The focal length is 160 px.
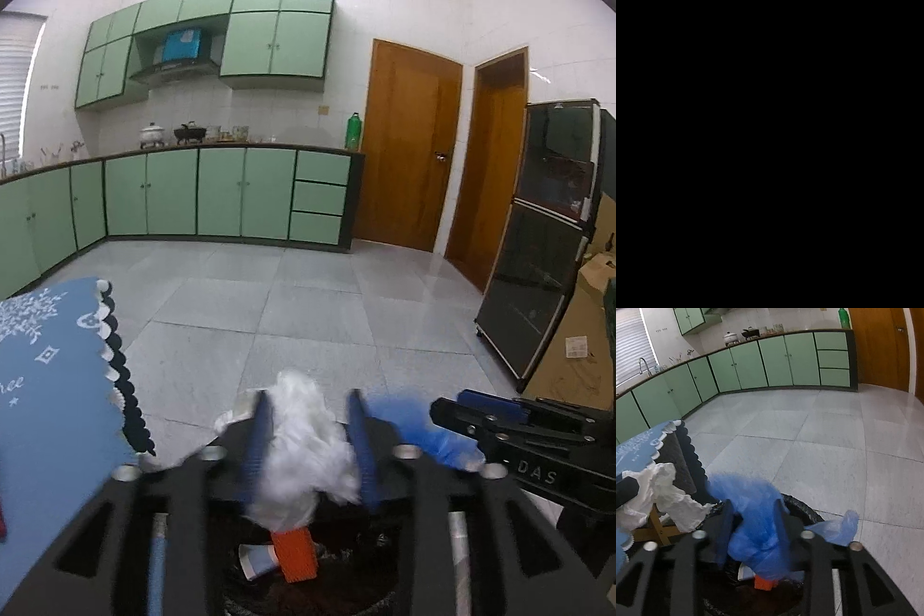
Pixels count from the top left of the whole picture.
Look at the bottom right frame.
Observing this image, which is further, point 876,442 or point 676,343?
point 676,343

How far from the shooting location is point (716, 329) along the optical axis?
208.8 cm

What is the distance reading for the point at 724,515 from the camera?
9.3 centimetres

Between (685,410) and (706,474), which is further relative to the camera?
(685,410)

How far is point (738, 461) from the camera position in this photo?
103.6cm

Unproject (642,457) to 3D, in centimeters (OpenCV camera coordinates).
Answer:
(-28.1, -1.1, 28.3)

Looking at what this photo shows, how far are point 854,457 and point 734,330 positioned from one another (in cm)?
266.8

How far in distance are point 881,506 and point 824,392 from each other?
58.86 inches

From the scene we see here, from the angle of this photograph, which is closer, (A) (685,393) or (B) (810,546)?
(B) (810,546)

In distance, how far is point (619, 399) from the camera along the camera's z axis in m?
1.09

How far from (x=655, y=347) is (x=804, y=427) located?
8.435ft

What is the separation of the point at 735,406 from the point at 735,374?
0.67 metres

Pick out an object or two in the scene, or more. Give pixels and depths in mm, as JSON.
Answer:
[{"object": "blue plastic bag", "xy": [760, 530], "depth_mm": 105}]

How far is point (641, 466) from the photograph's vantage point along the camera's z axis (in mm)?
253

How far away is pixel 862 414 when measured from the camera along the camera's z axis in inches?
47.80

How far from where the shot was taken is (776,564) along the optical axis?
91mm

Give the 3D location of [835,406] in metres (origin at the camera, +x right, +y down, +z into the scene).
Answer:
(0.630, -0.528, 1.410)

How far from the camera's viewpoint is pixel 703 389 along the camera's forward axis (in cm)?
216.4
